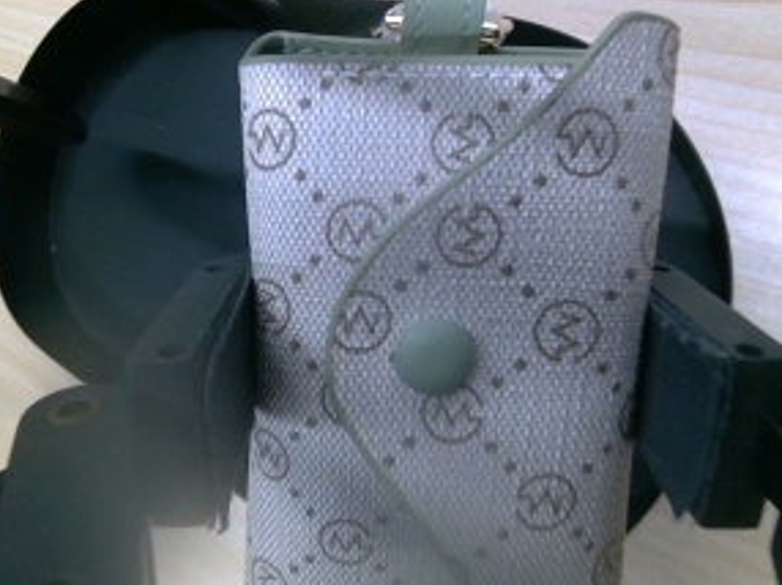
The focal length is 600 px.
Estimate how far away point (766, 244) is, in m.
0.143
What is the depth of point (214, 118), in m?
0.237
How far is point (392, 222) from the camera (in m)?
0.075
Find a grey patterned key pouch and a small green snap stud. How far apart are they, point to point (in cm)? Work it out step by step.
Grey patterned key pouch: pixel (455, 165), depth: about 7.3 cm
Small green snap stud: pixel (436, 343), depth: about 7.6 cm
Gap in the image plane: about 2.2 cm
Depth gap = 7.6 - 7.3 = 0.3 cm
Total distance = sqrt(gap in the image plane^2 + depth gap^2) = sqrt(2.2^2 + 0.3^2) = 2.2 cm
